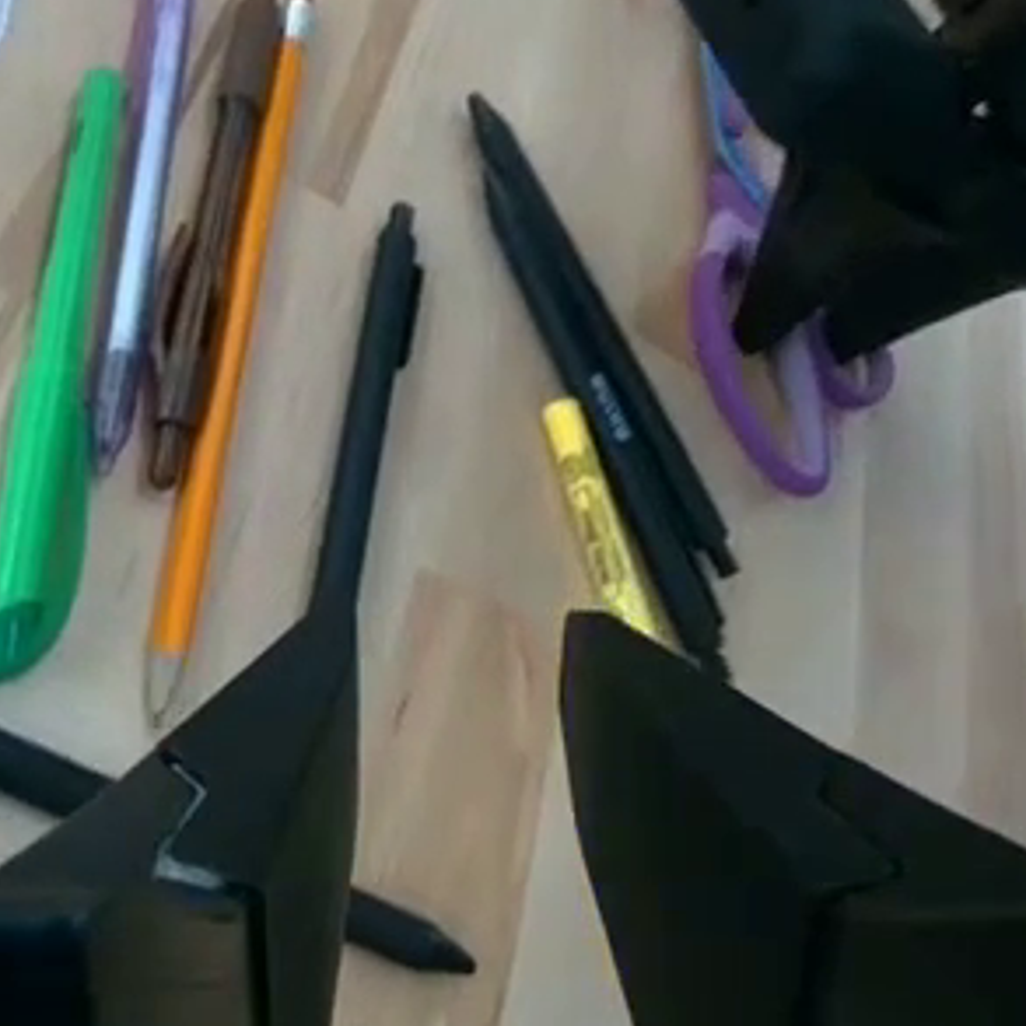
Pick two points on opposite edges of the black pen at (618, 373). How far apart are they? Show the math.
True size ≈ 15.8 cm
Edges: (472, 95), (725, 575)
Size in the image = √((725 − 472)² + (575 − 95)²) = 543 px
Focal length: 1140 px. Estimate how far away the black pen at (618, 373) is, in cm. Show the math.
Depth = focal length × true size ÷ size in the image = 1140 × 15.8 ÷ 543 = 33.2 cm
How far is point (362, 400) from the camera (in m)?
0.283
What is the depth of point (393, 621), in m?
0.273
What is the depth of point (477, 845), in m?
0.266
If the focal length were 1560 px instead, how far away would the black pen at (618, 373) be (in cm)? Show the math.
Depth = focal length × true size ÷ size in the image = 1560 × 15.8 ÷ 543 = 45.4 cm
